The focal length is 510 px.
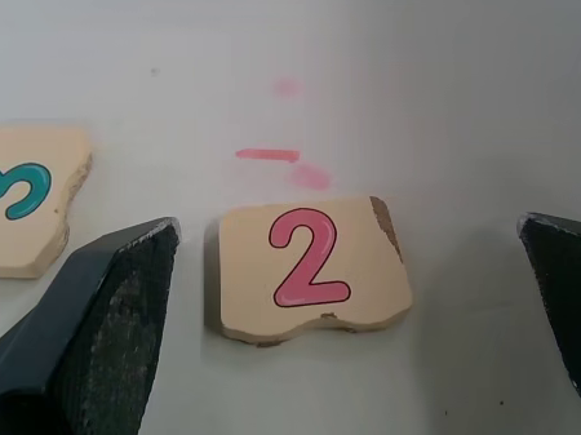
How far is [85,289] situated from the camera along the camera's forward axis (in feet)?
0.222

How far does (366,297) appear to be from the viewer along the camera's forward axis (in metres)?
0.099

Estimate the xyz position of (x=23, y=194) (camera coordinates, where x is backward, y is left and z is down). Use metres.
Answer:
(-0.112, 0.058, -0.005)

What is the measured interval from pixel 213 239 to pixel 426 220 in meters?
0.050

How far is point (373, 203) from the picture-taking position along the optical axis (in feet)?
0.361

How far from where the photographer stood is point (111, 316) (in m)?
0.071

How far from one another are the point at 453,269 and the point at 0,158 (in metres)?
0.106

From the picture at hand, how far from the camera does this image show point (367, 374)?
100mm

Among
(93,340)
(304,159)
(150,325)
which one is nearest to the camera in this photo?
(93,340)

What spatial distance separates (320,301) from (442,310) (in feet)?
0.089

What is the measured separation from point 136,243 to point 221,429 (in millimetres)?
39

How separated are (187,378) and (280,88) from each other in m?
0.081

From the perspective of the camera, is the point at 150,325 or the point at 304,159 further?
the point at 304,159

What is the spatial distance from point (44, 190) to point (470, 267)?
9.5 cm

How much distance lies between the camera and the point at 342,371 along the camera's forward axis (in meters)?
0.101

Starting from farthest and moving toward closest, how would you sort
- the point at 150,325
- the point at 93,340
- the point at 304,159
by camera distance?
the point at 304,159 → the point at 150,325 → the point at 93,340

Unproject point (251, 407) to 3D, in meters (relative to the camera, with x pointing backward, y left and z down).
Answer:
(-0.098, 0.007, 0.035)

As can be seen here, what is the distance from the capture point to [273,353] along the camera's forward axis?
10.3 cm

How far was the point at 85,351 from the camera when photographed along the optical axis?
0.208ft

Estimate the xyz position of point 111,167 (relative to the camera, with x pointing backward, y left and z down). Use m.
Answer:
(-0.128, 0.045, -0.013)

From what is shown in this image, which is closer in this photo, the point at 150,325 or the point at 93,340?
the point at 93,340

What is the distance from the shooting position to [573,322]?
0.083 m
